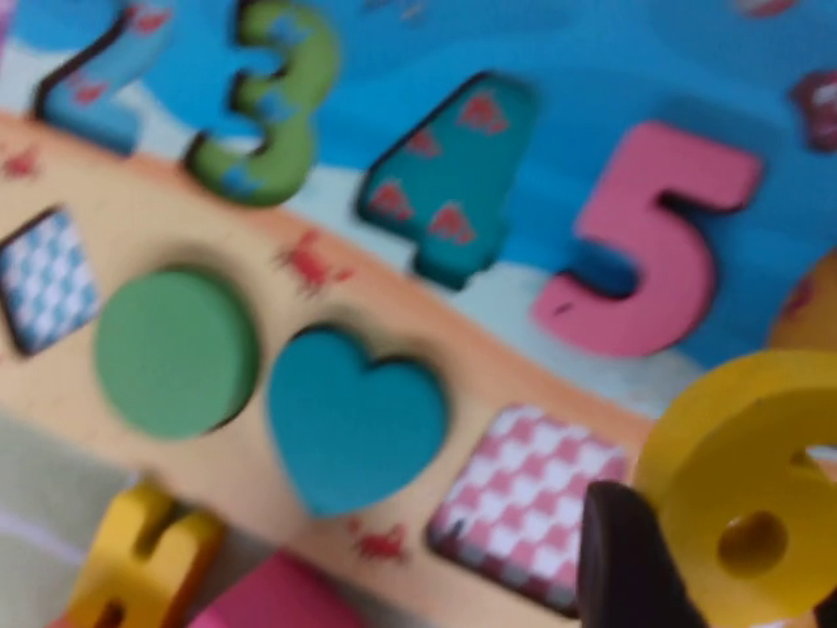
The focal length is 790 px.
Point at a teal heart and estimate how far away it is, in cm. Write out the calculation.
Position in the image: (348, 420)
Edge pixels: (313, 329), (394, 491)
Apparent span = √((394 − 313)² + (491 − 329)²) = 181 px
Real span ≈ 3.3 cm
Depth = focal length × real span / apparent span = 790 × 3.3 / 181 = 14.4 cm
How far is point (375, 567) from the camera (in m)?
0.156
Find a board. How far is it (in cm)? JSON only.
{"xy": [392, 92], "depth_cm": 14.0}
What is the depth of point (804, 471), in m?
0.100
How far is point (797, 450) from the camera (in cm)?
10.3
